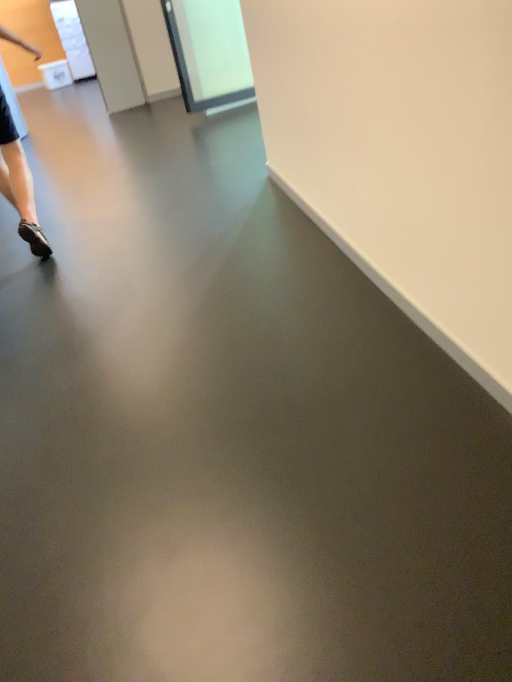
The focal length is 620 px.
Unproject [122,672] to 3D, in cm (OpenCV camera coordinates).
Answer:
(-32, 79, 148)

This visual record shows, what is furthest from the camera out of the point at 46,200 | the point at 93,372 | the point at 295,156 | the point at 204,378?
the point at 46,200

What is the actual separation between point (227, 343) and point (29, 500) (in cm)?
98

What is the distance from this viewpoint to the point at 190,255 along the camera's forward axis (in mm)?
3358

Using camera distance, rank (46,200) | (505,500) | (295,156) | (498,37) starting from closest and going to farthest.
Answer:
(498,37)
(505,500)
(295,156)
(46,200)

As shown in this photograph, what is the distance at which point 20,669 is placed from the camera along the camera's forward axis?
1539 mm

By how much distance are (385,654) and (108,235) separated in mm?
3031

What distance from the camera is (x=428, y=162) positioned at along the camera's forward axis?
1.97 metres

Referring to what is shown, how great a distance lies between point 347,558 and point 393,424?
1.73 feet

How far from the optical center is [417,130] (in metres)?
1.98

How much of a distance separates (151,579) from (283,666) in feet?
1.46

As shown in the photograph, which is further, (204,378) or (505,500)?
(204,378)

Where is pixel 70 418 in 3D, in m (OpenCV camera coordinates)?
(-0.70, 0.29, 2.35)

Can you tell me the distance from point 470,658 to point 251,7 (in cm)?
327

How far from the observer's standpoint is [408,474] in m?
1.83

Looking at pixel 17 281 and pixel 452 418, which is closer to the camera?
pixel 452 418

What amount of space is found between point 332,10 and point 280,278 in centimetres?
115

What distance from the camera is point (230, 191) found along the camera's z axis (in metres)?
4.09

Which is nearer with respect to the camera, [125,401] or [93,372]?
[125,401]

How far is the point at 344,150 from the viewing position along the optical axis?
2626 mm

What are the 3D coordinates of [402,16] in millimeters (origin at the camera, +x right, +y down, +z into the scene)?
(438, -968, 1851)

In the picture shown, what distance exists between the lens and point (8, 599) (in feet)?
5.66

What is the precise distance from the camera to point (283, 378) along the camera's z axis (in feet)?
7.63
